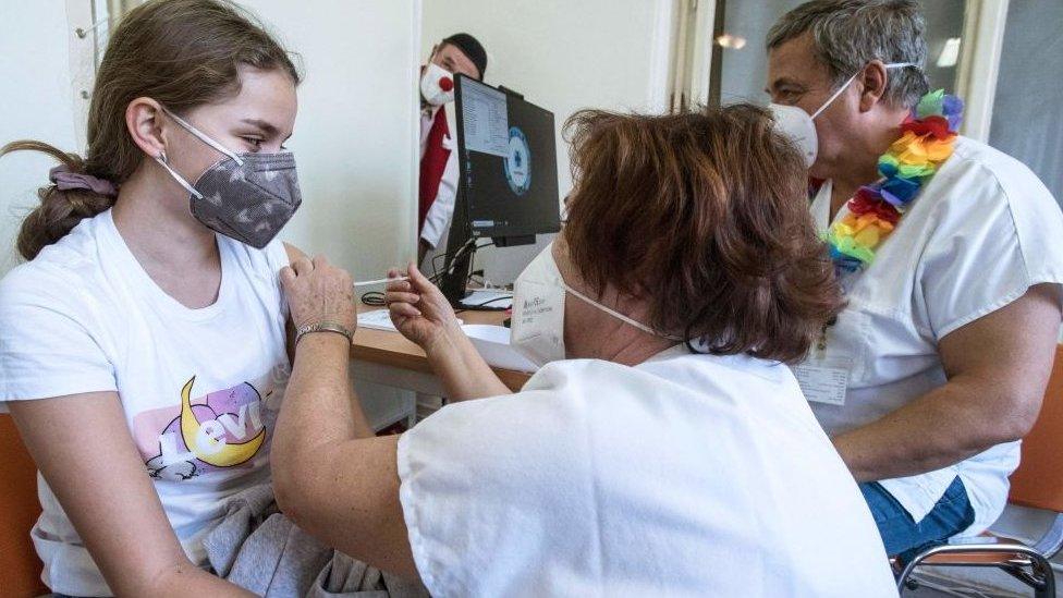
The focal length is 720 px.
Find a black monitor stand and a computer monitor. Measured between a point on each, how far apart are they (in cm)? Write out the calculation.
Black monitor stand: pixel (466, 252), depth ≈ 148.2 cm
Computer monitor: pixel (499, 175), depth ≈ 147.8 cm
Gap in the image plane ≈ 16.9 cm
Depth gap = 148.2 - 147.8 = 0.4 cm
Distance = sqrt(gap in the image plane^2 + depth gap^2) = sqrt(16.9^2 + 0.4^2) = 16.9 cm
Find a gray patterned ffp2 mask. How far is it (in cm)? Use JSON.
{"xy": [242, 192], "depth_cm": 84.5}
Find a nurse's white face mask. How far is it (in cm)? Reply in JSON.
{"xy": [549, 310], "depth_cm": 77.8}
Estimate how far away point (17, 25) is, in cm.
94.4
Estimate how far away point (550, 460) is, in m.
0.56
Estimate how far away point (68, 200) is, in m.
0.82
